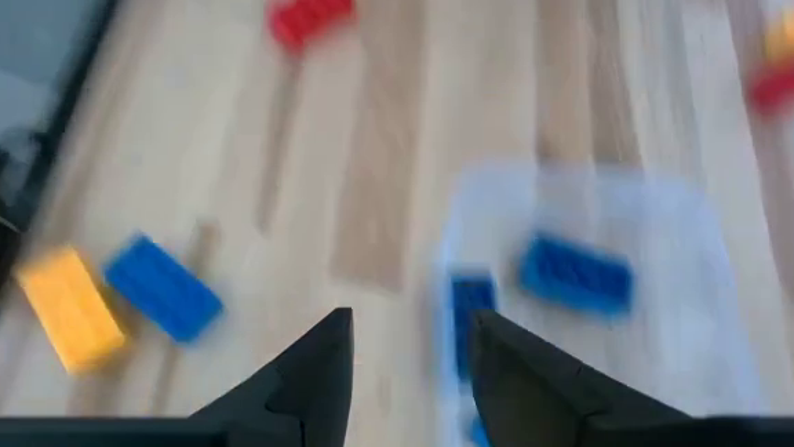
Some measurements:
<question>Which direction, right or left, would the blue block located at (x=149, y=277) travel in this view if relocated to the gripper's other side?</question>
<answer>right</answer>
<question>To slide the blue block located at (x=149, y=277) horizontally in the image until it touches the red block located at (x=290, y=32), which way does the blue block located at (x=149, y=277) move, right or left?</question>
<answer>right</answer>
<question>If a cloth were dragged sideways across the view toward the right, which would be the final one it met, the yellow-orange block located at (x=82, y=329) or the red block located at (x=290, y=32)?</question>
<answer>the red block</answer>
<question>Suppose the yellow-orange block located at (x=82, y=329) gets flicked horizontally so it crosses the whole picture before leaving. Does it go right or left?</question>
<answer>right</answer>
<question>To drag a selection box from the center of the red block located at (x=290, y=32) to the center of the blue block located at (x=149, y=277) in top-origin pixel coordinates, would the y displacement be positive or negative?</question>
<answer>positive</answer>
